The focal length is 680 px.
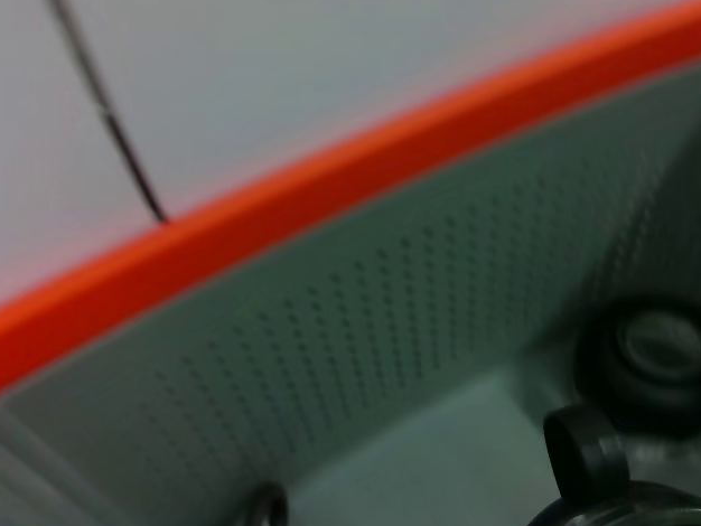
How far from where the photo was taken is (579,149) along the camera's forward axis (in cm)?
26.1

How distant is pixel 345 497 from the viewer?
1.095ft

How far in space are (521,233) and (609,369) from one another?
0.284ft

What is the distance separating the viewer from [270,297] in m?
0.230

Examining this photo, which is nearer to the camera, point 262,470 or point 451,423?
point 262,470

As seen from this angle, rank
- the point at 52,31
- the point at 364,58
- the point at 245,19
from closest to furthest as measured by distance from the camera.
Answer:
1. the point at 52,31
2. the point at 245,19
3. the point at 364,58

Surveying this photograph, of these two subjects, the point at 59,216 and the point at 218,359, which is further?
the point at 218,359

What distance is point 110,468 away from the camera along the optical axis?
24.9cm

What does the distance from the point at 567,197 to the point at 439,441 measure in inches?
5.57

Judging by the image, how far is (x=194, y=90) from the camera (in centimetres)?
17.7

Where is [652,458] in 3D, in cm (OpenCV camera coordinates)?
(14.0, 9.1, 32.1)

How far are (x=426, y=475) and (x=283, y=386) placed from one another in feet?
0.342

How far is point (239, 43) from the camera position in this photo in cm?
17.5

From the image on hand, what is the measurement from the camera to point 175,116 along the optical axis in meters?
0.179

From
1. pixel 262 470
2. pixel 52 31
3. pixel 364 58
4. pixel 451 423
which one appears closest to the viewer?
pixel 52 31

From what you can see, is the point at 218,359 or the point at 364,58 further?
the point at 218,359

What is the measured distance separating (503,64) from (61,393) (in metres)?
0.176

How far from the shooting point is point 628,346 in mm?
319

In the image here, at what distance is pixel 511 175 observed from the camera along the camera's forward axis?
25.2 cm

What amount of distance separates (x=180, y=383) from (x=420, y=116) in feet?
0.397

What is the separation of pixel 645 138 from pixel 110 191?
8.08 inches

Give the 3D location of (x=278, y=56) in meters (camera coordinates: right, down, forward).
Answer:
(-0.019, -0.055, 0.183)

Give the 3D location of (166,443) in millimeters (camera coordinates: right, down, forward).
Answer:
(-69, 68, 256)
